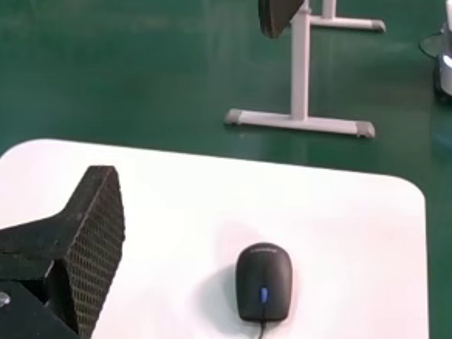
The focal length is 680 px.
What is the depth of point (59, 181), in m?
0.866
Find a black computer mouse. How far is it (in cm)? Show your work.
Position in the image: (260, 262)
Edges: (263, 243), (263, 322)
Size in the image = 322 − 243 = 79 px
Real size ≈ 7.9 cm
Distance = focal length × real size ÷ size in the image = 680 × 7.9 ÷ 79 = 68.0 cm
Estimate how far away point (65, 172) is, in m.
0.882
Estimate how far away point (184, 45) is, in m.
2.993
